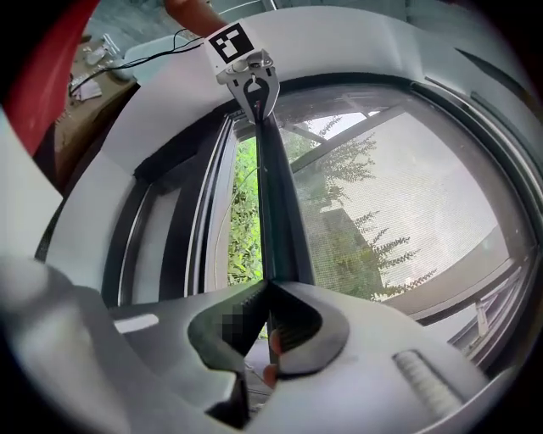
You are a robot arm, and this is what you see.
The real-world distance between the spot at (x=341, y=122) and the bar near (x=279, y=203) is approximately 22.0 in.
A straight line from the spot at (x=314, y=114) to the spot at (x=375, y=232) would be 18.4 in long.
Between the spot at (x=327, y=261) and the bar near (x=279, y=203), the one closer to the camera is the bar near (x=279, y=203).
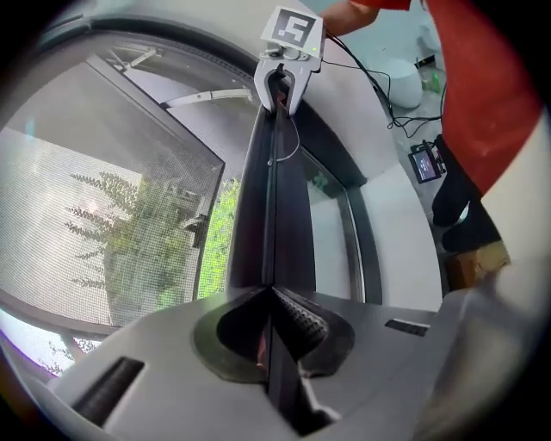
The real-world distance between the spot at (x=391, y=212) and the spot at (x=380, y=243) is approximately 7.1 in.
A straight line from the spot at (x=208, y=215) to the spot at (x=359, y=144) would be 28.5 in long.
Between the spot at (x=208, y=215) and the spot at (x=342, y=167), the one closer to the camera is the spot at (x=208, y=215).
